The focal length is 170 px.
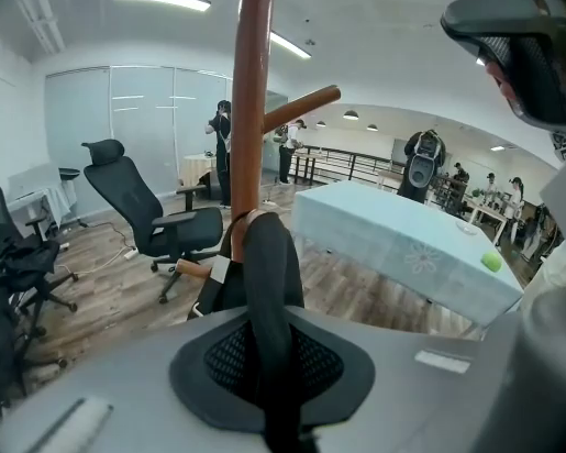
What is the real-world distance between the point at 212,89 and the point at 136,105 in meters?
1.43

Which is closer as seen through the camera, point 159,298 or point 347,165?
point 159,298

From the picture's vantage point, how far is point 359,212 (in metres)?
0.77

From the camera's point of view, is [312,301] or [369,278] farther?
[369,278]

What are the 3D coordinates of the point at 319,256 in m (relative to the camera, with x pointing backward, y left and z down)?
(-1.697, -0.378, 0.313)

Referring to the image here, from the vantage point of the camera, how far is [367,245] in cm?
74.4

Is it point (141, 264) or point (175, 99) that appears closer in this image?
point (141, 264)

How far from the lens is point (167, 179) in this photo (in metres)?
2.60

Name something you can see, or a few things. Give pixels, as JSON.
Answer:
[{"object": "black cap", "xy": [266, 277]}]

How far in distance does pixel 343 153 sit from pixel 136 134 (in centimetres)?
445.5

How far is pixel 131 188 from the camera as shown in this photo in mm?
807

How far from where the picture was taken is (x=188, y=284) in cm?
112.4

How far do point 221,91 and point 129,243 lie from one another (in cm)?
317.8

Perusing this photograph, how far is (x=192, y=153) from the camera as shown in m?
2.75

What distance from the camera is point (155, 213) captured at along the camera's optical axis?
987 millimetres

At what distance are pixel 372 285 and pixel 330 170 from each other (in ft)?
11.49

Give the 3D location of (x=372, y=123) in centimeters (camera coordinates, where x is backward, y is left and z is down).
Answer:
(-361.1, -231.8, -260.8)

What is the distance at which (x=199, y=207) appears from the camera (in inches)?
94.94
